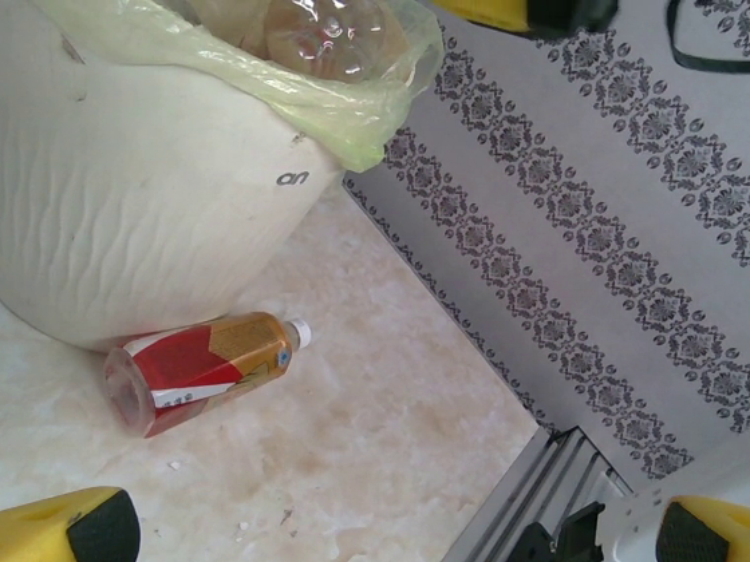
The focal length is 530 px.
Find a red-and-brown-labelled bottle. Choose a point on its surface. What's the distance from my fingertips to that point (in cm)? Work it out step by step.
Where the fingertips would meet: pixel (397, 517), depth ≈ 9.4 cm
Red-and-brown-labelled bottle: pixel (165, 378), depth ≈ 38.2 cm
Ahead = object depth − fingertip depth = 38.2 − 9.4 = 28.8 cm
Right of the fingertips ≈ -16.6 cm
Down from the fingertips ≈ 0.4 cm
Distance = √(ahead² + right² + down²) = √(28.8² + (-16.6)² + 0.4²) = 33.2 cm
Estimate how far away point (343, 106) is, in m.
0.284
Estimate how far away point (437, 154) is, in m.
0.771
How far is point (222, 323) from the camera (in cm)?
44.4
